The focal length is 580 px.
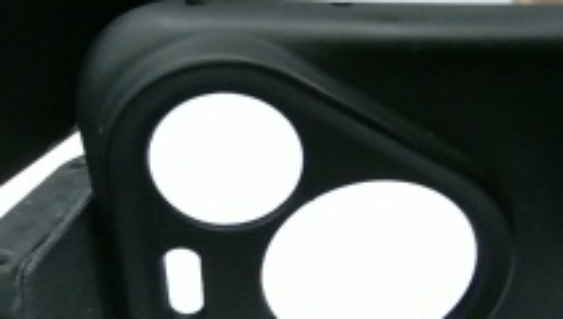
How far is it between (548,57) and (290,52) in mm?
32

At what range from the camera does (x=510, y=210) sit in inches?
2.97

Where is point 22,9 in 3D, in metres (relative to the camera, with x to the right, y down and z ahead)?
(-0.557, -0.326, 1.284)

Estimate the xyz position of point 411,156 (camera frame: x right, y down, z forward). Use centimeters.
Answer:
(1.6, 0.0, 7.2)

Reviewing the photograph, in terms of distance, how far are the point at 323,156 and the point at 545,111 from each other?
2.9 centimetres

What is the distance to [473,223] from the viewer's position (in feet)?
0.248

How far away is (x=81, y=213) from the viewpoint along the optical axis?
0.076 metres

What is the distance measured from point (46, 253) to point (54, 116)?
1436 mm

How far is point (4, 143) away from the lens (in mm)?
1319

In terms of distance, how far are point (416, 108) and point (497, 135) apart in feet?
0.036

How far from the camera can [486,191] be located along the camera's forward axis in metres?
0.073

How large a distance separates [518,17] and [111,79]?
0.167 feet

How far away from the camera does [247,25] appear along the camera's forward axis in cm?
7.0

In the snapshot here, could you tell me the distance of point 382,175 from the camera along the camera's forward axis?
73 mm

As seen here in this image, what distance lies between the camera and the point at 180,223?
0.252ft

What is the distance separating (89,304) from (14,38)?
135.3 cm

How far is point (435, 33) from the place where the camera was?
0.069m

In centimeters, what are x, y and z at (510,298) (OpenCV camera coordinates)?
(3.3, 2.0, 8.2)
